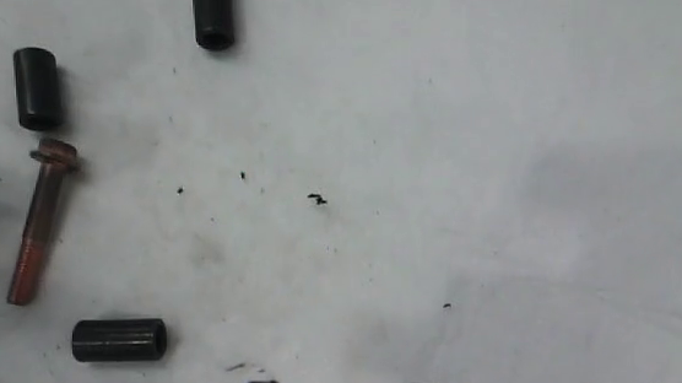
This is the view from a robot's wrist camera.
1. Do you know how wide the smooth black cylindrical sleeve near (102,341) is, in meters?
0.017
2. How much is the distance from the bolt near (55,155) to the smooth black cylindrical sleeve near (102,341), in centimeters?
8.7
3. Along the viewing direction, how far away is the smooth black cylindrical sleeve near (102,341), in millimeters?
250
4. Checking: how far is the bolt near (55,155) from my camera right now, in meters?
0.268
